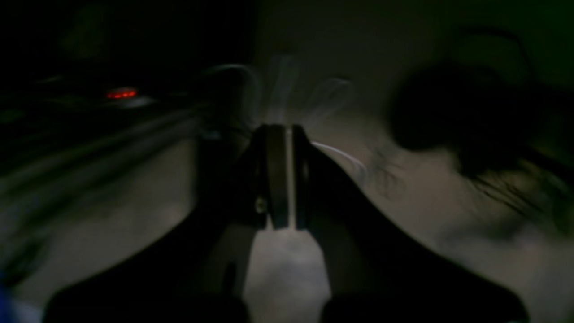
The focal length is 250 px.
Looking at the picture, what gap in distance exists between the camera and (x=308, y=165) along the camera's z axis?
0.093 m

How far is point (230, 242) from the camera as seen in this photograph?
71 millimetres

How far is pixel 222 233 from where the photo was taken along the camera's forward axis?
6.4 centimetres

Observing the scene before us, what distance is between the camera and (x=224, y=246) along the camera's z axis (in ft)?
0.217

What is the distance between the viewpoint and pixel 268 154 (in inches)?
3.78

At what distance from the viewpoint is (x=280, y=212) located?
0.098 m
